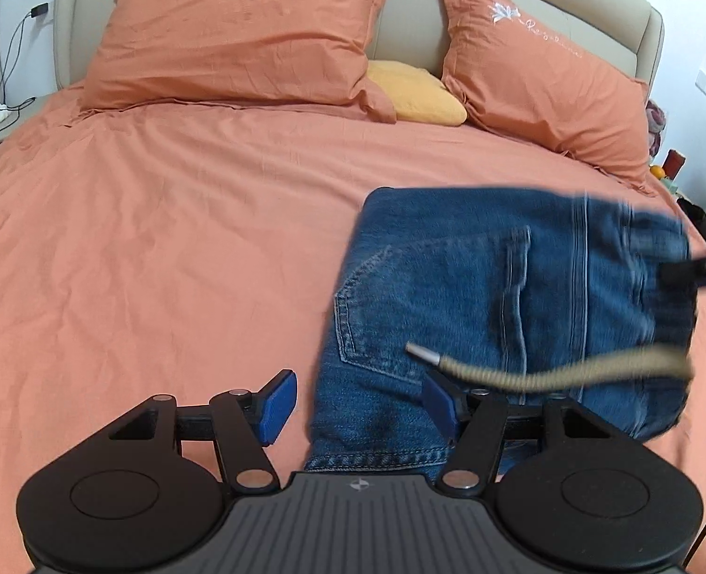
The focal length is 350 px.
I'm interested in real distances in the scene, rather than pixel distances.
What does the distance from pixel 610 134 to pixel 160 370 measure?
3.212 feet

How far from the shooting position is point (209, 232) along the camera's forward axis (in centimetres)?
32.9

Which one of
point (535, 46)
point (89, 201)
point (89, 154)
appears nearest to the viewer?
point (89, 201)

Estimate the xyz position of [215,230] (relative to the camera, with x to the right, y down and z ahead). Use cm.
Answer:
(-13.9, -5.7, 33.2)

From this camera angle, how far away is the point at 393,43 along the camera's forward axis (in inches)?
27.88

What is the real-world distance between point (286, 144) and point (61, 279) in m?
0.352

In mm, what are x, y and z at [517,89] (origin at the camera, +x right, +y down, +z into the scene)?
(353, -429, 605)

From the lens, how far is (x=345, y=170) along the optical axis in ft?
1.440

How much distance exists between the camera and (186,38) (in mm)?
490

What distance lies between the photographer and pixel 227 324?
26.1cm

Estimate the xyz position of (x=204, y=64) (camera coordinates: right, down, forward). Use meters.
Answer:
(-0.279, -0.416, 0.512)

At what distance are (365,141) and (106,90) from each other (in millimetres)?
564

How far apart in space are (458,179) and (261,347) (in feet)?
1.202

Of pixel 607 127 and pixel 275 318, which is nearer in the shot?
pixel 275 318

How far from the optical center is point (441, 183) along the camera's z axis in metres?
0.454

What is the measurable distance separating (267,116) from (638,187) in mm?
943

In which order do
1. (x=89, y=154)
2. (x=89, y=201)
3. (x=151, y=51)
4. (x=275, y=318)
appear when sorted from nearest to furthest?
(x=275, y=318) < (x=89, y=201) < (x=89, y=154) < (x=151, y=51)

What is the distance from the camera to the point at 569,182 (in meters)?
0.564

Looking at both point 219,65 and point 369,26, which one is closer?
point 219,65

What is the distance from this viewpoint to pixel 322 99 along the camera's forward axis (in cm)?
57.1

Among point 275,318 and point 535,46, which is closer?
point 275,318

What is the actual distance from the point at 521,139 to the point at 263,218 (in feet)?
2.056

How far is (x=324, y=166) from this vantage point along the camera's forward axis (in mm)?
439
